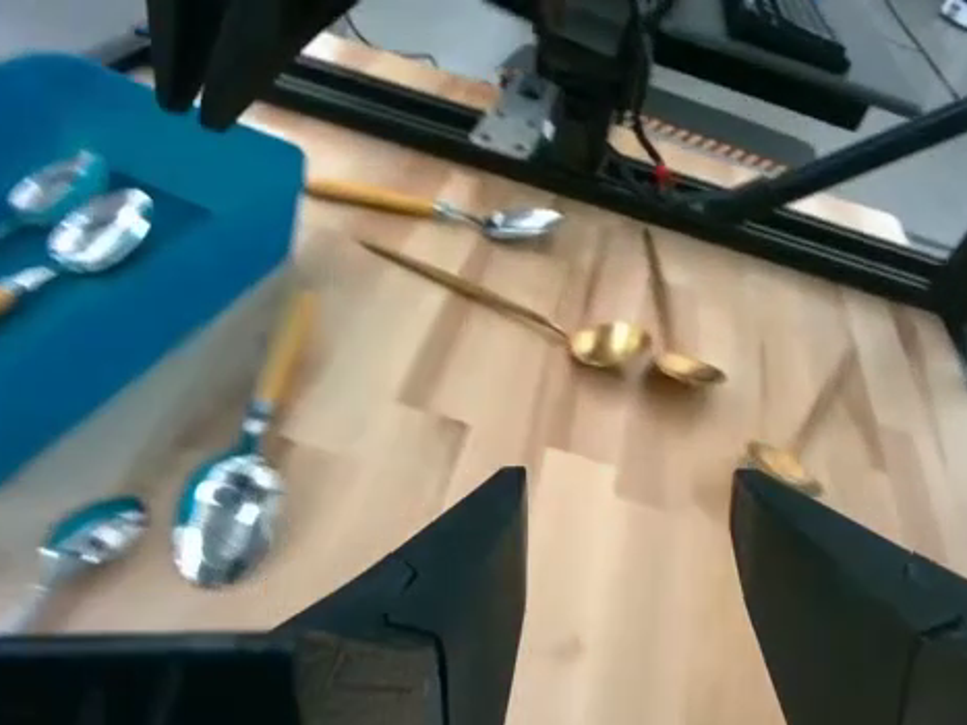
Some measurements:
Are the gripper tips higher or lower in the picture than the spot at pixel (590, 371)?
In the picture, the gripper tips appear lower than the spot at pixel (590, 371).
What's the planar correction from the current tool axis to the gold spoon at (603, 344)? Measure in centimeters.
Move 0.9 cm right and 6.8 cm down.
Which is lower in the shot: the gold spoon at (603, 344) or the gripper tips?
In the shot, the gripper tips appear lower than the gold spoon at (603, 344).
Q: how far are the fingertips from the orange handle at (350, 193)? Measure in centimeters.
44.6 cm away.
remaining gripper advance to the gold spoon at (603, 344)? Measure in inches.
12.1 in more.
